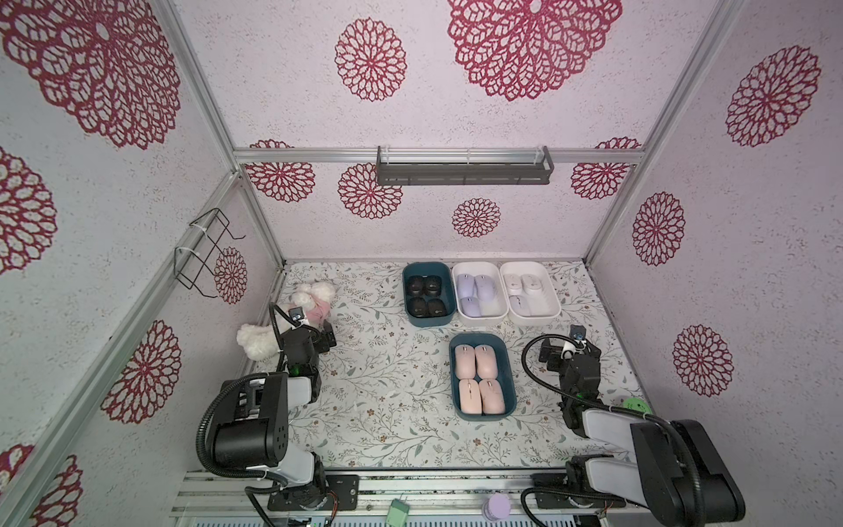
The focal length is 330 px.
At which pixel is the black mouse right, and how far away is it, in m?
(413, 284), 1.132 m
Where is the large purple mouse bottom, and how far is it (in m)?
(486, 286), 1.123 m
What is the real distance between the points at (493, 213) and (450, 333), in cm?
44.6
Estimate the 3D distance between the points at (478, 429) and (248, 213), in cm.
96.5
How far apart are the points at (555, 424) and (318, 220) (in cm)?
96.9
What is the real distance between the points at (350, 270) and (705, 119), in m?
1.089
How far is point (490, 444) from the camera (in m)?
0.829
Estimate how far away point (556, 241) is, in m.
1.227
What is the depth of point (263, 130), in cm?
90.5
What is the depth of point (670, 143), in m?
0.892
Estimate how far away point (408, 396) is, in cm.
90.7
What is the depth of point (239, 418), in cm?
51.0
